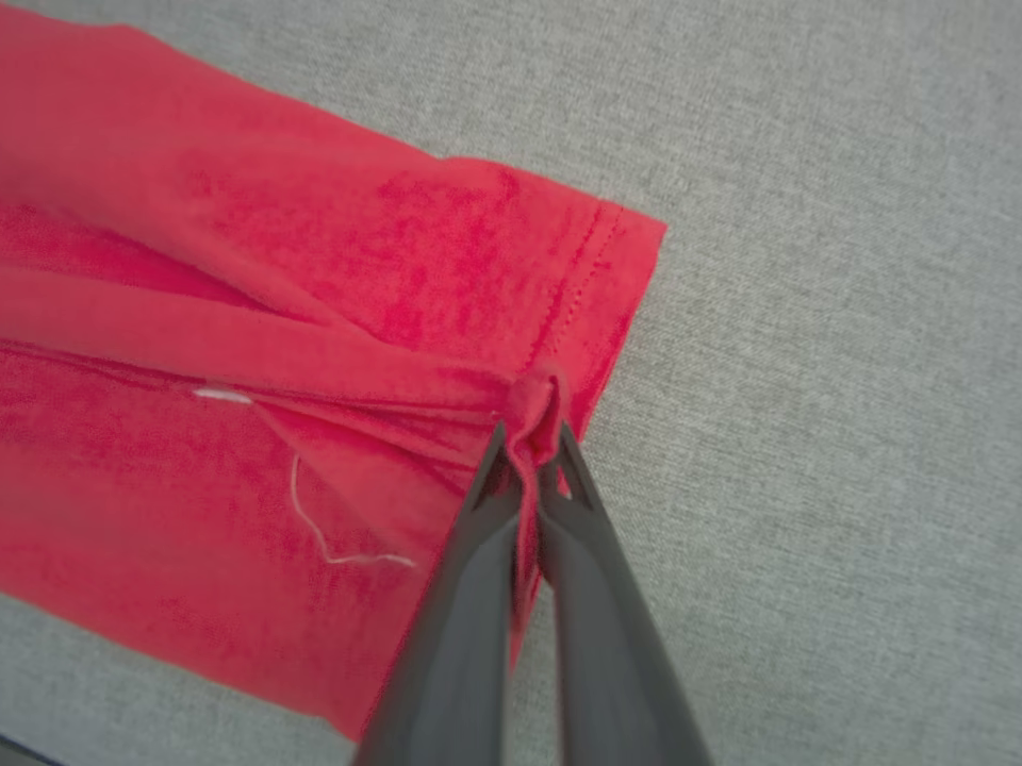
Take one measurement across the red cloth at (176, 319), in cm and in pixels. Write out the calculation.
True span ≈ 13.6 cm
Endpoints: (67, 618), (261, 91)
Apparent span = √((261 − 67)² + (618 − 91)²) = 562 px
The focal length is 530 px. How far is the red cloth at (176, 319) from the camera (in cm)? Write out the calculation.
Depth = focal length × true span ÷ apparent span = 530 × 13.6 ÷ 562 = 12.8 cm
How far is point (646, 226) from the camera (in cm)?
12.9
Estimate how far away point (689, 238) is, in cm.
13.1
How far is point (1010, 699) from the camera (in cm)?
12.3
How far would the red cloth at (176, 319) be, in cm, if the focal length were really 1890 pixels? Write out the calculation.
Depth = focal length × true span ÷ apparent span = 1890 × 13.6 ÷ 562 = 45.7 cm
